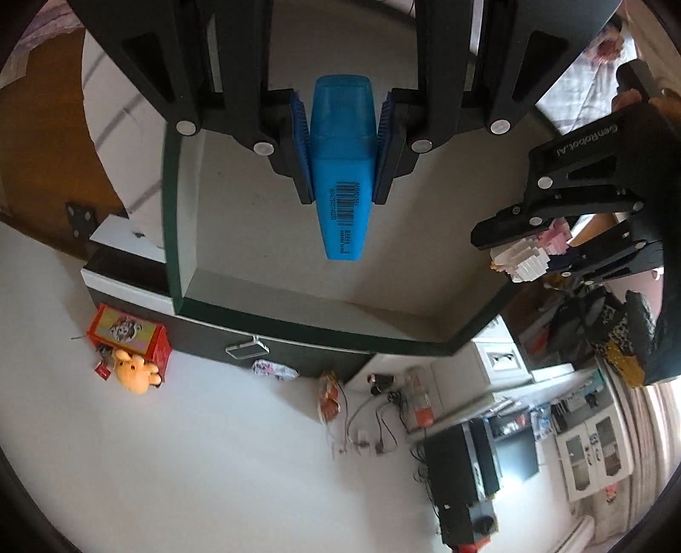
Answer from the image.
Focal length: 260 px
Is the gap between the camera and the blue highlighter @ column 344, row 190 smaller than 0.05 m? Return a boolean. false
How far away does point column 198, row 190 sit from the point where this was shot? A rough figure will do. 0.16 m
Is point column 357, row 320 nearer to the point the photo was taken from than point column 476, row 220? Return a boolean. false
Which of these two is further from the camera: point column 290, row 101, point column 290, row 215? point column 290, row 215
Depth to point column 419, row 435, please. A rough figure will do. 0.96 m
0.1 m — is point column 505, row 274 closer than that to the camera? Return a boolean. false
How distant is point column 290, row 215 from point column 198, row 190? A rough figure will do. 0.07 m
